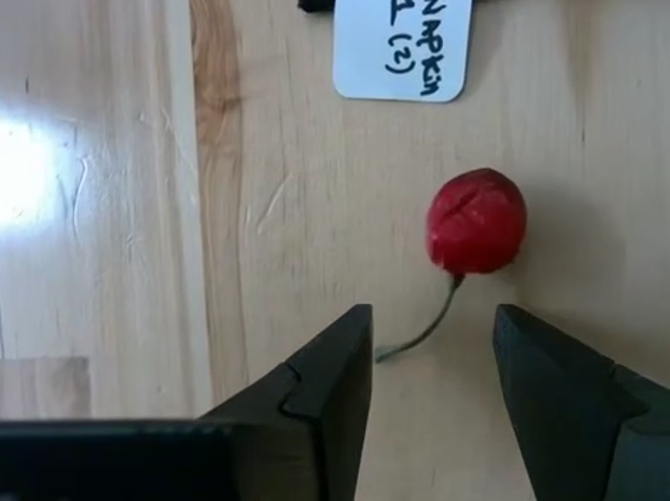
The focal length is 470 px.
Given the fingertips' 0.055 m straight-line range, does the white tag lie out of range?
Yes
Is the red fruit at (477, 210) close enough for the gripper's fingertips, given they can travel 0.01 m at most?
No
